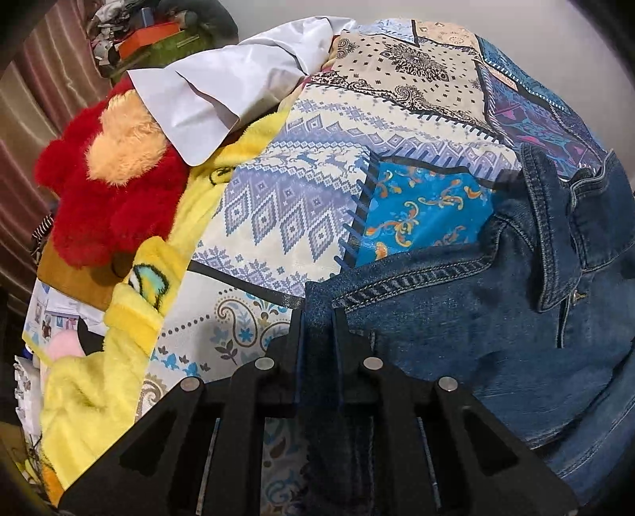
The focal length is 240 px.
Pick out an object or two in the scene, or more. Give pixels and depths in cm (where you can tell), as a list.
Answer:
- blue denim jacket (496, 326)
- yellow fleece blanket (131, 318): 10.3 cm
- white cloth (222, 103): 22.5 cm
- patchwork bedspread (302, 206): 13.8 cm

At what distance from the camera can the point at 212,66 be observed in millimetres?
234

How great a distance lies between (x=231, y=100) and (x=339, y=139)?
15.8 cm

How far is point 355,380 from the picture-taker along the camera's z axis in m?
0.071

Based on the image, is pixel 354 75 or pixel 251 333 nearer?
pixel 251 333

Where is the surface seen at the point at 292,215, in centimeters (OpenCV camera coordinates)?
(-1.4, -2.2, 13.5)

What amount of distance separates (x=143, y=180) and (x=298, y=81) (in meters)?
0.241

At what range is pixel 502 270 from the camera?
0.117 m

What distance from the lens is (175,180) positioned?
203 mm

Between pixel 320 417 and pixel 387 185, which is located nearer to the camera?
pixel 320 417

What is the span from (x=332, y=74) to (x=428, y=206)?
213mm

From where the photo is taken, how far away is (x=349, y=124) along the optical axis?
0.606ft

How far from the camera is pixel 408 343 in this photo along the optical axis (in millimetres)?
114

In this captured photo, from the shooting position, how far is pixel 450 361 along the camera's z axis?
0.109 metres

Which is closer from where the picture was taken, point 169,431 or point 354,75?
point 169,431

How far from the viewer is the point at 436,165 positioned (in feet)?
0.507

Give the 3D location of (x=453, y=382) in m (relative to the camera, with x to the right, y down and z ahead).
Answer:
(0.044, 0.041, 0.063)

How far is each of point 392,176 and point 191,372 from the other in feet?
0.518
